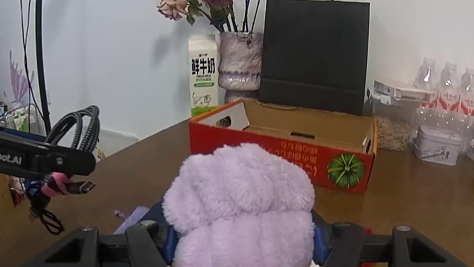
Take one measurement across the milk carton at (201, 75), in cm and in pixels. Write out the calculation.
Actual size ~ 6.9 cm
Edges: (190, 76), (218, 75)
Apparent size = sqrt((218 - 190)**2 + (76 - 75)**2) = 28 px
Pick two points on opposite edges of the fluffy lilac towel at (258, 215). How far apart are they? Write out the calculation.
Actual size ~ 5.7 cm
Edges: (165, 215), (311, 215)
Apparent size = 311 - 165 = 146 px
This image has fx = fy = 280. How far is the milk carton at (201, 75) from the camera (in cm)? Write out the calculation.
Distance = focal length * actual size / apparent size = 280 * 6.9 / 28 = 69.0 cm
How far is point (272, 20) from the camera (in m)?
0.600
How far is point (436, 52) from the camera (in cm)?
54.6
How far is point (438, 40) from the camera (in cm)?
53.3
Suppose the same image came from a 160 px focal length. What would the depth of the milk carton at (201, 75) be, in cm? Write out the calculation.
Distance = focal length * actual size / apparent size = 160 * 6.9 / 28 = 39.4 cm
